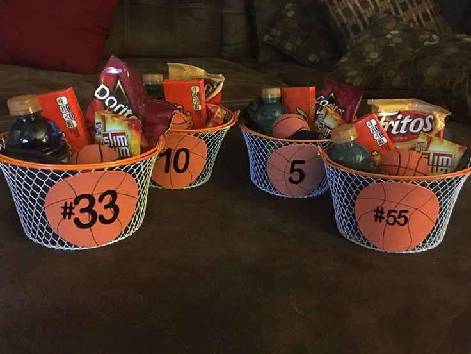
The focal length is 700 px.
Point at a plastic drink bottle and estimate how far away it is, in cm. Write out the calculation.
Location: (34, 129)
Edges: (8, 99), (64, 161)
Apparent span = √((64 - 8)² + (161 - 99)²) = 84 px
Actual span ≈ 11.4 cm
Depth = focal length × actual span / apparent span = 700 × 11.4 / 84 = 95.0 cm
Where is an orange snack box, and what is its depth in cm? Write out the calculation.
Location: (66, 117)
Edges: (51, 92), (84, 145)
Apparent span = √((84 - 51)² + (145 - 92)²) = 62 px
Actual span ≈ 9.1 cm
Depth = focal length × actual span / apparent span = 700 × 9.1 / 62 = 102.7 cm
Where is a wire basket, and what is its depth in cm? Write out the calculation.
Location: (286, 165)
Edges: (247, 148), (327, 183)
Apparent span = √((327 - 247)² + (183 - 148)²) = 87 px
Actual span ≈ 14.1 cm
Depth = focal length × actual span / apparent span = 700 × 14.1 / 87 = 113.4 cm
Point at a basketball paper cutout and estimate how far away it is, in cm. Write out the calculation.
Location: (91, 206)
Edges: (48, 220), (138, 192)
Apparent span = √((138 - 48)² + (220 - 192)²) = 94 px
Actual span ≈ 12.8 cm
Depth = focal length × actual span / apparent span = 700 × 12.8 / 94 = 95.3 cm
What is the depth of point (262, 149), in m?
1.12
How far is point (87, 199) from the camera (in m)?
0.93
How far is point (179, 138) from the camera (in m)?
1.11
